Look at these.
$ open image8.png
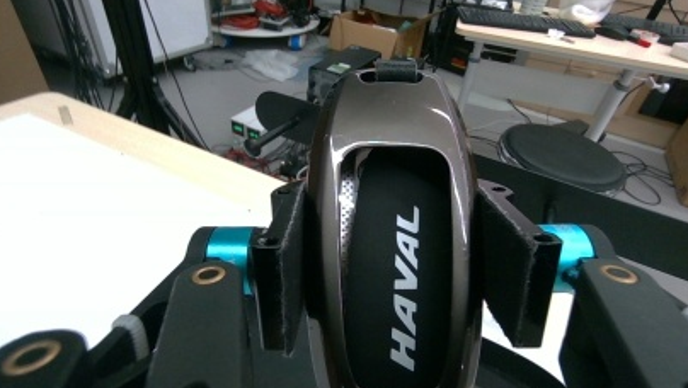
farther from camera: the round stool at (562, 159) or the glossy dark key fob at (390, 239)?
the round stool
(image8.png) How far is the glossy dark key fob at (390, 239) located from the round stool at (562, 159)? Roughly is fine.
103 centimetres
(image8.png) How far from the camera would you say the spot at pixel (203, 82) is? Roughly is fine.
211 centimetres
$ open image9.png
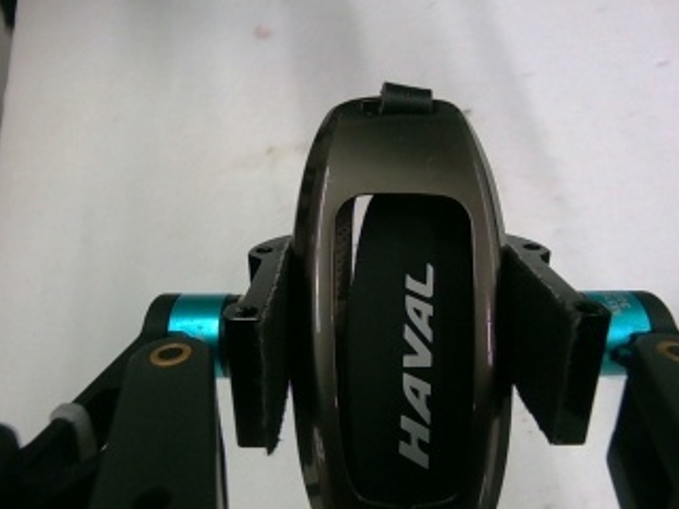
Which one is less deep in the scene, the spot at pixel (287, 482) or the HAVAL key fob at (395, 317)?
the HAVAL key fob at (395, 317)
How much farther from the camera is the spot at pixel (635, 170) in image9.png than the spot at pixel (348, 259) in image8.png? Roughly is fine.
19 centimetres
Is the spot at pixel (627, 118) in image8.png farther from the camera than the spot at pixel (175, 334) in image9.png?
yes
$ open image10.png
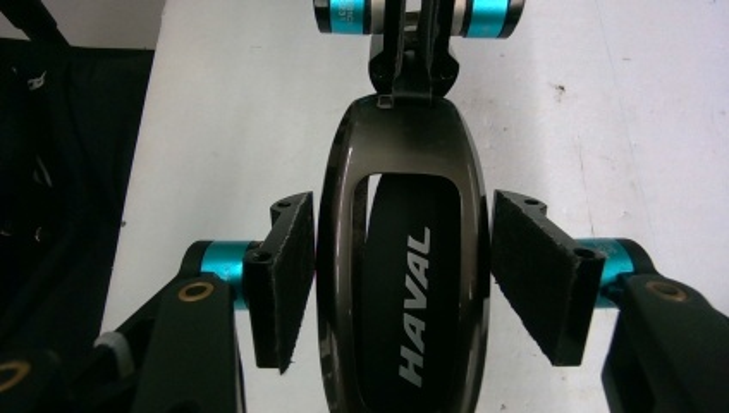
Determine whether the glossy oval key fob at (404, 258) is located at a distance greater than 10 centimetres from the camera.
no
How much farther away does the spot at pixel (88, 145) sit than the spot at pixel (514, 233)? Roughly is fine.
27 centimetres
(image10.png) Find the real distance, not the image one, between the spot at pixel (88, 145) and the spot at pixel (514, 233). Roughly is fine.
40 centimetres
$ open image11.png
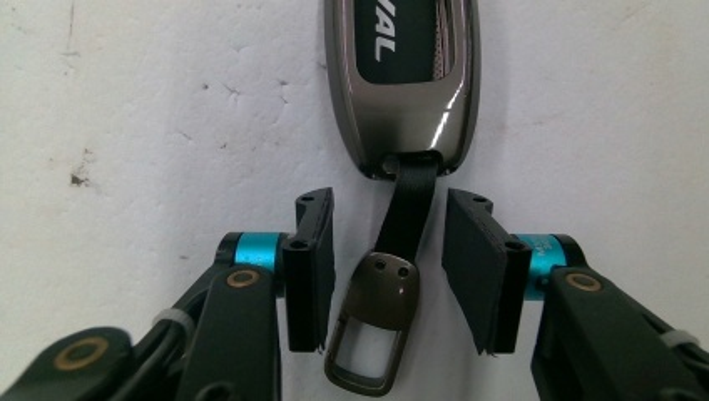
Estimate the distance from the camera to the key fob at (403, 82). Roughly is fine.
10 centimetres
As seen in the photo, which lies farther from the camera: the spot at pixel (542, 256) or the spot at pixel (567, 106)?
the spot at pixel (567, 106)
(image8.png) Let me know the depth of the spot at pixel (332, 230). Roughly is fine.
7 centimetres
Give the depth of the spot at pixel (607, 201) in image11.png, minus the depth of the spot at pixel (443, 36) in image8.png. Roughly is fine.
-240 centimetres
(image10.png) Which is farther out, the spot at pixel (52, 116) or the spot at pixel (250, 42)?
the spot at pixel (52, 116)
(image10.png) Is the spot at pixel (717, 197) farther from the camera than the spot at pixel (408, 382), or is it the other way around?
the spot at pixel (717, 197)
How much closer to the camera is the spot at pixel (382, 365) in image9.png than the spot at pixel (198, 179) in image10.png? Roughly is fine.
13 centimetres
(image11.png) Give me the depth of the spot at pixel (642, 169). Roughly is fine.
11 centimetres
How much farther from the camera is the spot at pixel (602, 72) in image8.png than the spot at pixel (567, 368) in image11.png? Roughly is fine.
155 centimetres
